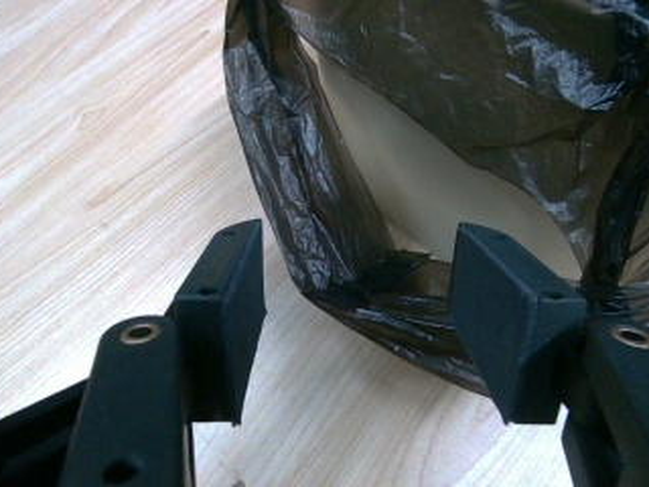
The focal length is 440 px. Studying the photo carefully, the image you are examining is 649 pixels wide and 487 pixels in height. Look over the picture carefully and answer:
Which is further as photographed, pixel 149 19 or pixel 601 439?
pixel 149 19

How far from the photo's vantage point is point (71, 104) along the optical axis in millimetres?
287

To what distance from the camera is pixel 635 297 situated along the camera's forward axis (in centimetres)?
10.1

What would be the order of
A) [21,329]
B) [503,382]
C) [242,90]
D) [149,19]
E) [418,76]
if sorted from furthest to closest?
[149,19] > [21,329] > [242,90] > [418,76] > [503,382]

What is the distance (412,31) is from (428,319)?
0.082 m

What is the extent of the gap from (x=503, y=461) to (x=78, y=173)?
269 mm

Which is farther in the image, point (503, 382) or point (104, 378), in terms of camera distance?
point (503, 382)

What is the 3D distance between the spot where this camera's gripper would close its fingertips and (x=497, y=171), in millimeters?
46

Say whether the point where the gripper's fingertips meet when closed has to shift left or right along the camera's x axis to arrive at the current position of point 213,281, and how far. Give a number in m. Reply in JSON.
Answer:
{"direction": "left", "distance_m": 0.029}

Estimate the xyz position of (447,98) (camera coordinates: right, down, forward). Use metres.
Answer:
(0.032, -0.037, 0.114)

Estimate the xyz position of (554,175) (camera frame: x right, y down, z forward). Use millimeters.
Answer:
(58, -17, 112)

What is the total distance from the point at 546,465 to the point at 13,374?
0.799ft

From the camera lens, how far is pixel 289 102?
0.524 ft

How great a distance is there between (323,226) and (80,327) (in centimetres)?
14.3

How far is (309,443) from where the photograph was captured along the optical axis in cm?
18.7

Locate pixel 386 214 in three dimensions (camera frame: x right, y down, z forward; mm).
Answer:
(31, -15, 220)

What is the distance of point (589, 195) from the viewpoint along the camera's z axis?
108 mm

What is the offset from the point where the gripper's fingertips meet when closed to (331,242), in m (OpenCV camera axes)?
(-0.005, -0.008, 0.046)

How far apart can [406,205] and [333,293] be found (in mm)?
68

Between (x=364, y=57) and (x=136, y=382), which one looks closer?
(x=136, y=382)

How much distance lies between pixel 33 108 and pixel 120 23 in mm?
92

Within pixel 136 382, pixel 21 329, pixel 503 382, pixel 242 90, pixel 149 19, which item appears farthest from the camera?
pixel 149 19

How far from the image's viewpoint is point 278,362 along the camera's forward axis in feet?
0.667

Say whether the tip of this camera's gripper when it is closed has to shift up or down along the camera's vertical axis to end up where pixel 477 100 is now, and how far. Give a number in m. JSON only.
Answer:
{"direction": "up", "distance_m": 0.043}

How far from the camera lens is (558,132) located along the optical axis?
103mm

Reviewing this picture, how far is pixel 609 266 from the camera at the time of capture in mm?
111

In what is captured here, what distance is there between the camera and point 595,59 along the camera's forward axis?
0.092 metres
